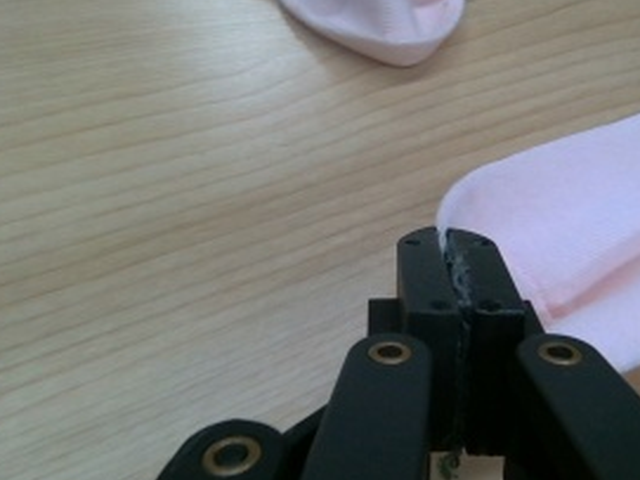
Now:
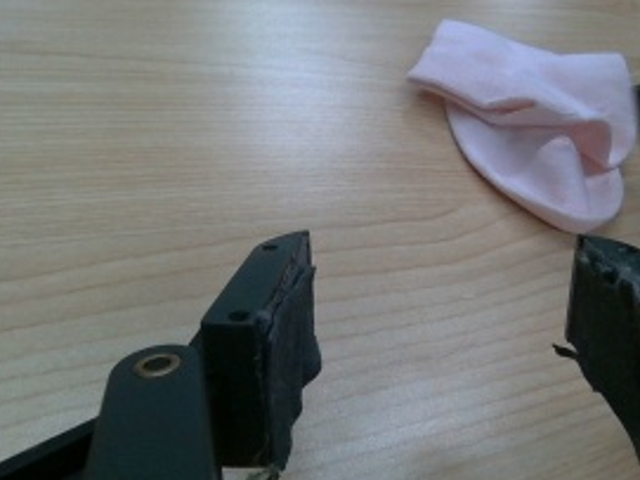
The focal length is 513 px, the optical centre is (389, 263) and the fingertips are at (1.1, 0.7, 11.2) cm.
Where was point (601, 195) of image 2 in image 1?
[437, 20]
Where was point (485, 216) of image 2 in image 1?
[301, 63]
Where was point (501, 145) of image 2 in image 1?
out of view
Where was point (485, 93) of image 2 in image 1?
out of view
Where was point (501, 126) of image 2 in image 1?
out of view
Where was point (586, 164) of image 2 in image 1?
out of view
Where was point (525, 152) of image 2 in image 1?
out of view
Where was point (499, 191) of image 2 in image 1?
[316, 33]
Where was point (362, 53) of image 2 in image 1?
out of view
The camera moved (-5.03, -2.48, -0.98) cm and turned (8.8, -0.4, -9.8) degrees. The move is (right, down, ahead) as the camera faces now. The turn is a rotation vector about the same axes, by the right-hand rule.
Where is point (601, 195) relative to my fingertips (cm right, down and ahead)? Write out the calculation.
In image 1: (437, 20)
Lens distortion: small
Corrected for the turn = (437, 20) rotated by (-8.8, 0.4, 9.8) degrees = (470, 121)
Disparity in x = 470 − 601 = -131 px
Pixels from centre = 470 − 389 = 81 px
Depth = (focal length × move right − pixels from centre × move ahead) / disparity = (513 × (-5.03) − 81 × (-0.98)) / (-131) = (-2580.39 − (-79.38)) / (-131) = -2501.01 / (-131) = 19.1 cm
Right of the camera = (x − centre x) × depth / focal length = (601 − 389) × 19.1 / 513 = 7.9 cm
Down from the camera = (y − centre y) × depth / focal length = (195 − 263) × 19.1 / 513 = -2.5 cm
From the fingertips = (right, down, depth) − fingertips = (7.9, -2.5, 19.1) − (1.1, 0.7, 11.2) = (6.8, -3.2, 7.9) cm
Between the fingers? no
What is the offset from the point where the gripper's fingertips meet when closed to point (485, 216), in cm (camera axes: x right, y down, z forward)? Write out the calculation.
In image 1: (301, 63)
Lens distortion: small
Corrected for the turn = (301, 63) rotated by (-8.8, 0.4, 9.8) degrees = (336, 138)
Disparity in x = 336 − 485 = -149 px
Pixels from centre = 336 − 389 = -53 px
Depth = (focal length × move right − pixels from centre × move ahead) / disparity = (513 × (-5.03) − (-53) × (-0.98)) / (-149) = (-2580.39 − 51.94) / (-149) = -2632.33 / (-149) = 17.7 cm
Right of the camera = (x − centre x) × depth / focal length = (485 − 389) × 17.7 / 513 = 3.3 cm
Down from the camera = (y − centre y) × depth / focal length = (216 − 263) × 17.7 / 513 = -1.6 cm
From the fingertips = (right, down, depth) − fingertips = (3.3, -1.6, 17.7) − (1.1, 0.7, 11.2) = (2.2, -2.3, 6.5) cm
Between the fingers? no
